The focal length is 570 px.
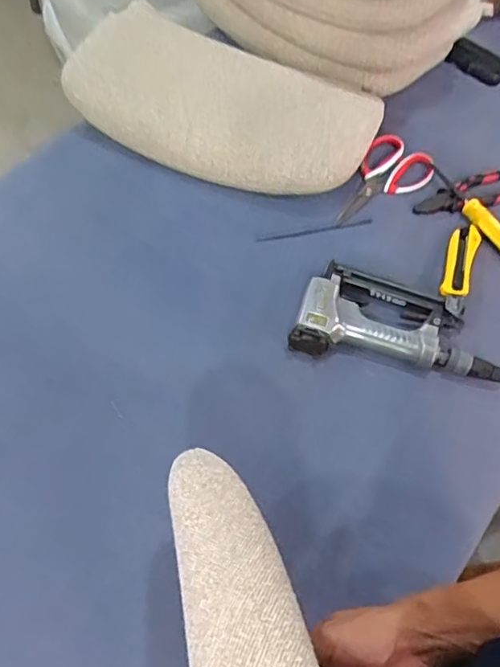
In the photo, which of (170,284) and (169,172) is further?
(169,172)

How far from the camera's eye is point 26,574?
53.8cm

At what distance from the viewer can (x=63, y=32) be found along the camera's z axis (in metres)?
1.934

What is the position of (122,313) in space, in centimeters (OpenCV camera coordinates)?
(-15.4, -2.4, 69.9)

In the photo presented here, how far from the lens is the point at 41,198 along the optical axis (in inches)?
30.48

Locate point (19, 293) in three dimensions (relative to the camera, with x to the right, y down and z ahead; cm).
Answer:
(-27.8, -4.7, 69.9)

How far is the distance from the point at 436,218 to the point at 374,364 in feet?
0.873

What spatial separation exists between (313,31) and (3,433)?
28.18 inches

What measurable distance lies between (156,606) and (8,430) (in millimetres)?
251

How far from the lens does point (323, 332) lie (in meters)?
0.661

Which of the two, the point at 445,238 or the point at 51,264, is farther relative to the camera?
the point at 445,238

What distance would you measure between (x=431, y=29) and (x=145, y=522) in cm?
74.2

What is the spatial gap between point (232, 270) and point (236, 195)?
4.83 inches

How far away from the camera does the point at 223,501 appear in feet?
1.192

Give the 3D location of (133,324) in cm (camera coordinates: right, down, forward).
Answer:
(-13.9, -1.0, 69.1)

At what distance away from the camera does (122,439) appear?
62.5cm

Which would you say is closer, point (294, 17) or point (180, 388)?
point (180, 388)

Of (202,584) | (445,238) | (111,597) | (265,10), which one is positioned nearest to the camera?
(202,584)

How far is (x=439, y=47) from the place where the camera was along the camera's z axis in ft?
2.815

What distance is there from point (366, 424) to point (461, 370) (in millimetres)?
135

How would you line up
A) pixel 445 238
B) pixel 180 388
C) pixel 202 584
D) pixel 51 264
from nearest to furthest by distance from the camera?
pixel 202 584 < pixel 180 388 < pixel 51 264 < pixel 445 238

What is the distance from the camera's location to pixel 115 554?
0.557 m

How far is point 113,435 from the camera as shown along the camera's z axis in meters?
0.626
